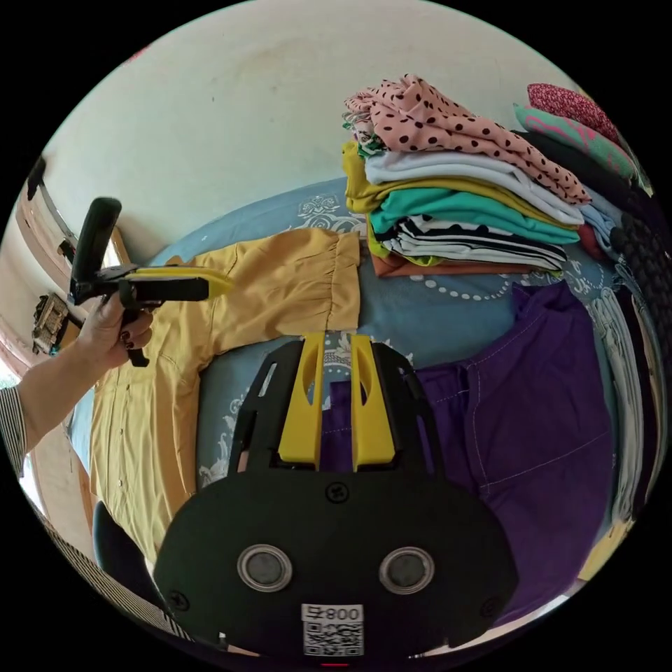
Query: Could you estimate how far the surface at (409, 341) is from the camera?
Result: 24.4 cm
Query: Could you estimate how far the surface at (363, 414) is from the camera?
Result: 7.3 cm
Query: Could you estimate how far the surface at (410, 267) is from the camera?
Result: 28.7 cm
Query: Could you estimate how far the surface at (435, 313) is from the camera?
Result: 25.5 cm
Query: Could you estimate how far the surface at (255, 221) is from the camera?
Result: 51.2 cm
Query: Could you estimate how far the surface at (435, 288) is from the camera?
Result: 27.5 cm
